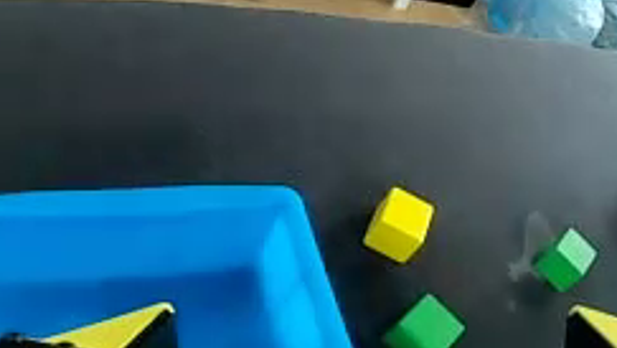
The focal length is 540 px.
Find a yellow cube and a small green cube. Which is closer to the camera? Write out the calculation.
Yellow cube: at (399, 229), depth ≈ 31.7 cm
Small green cube: at (567, 260), depth ≈ 35.3 cm
Depths: 31.7 < 35.3
Closer: yellow cube
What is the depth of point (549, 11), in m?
1.798
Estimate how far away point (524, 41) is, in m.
0.599
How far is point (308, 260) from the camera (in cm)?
24.2
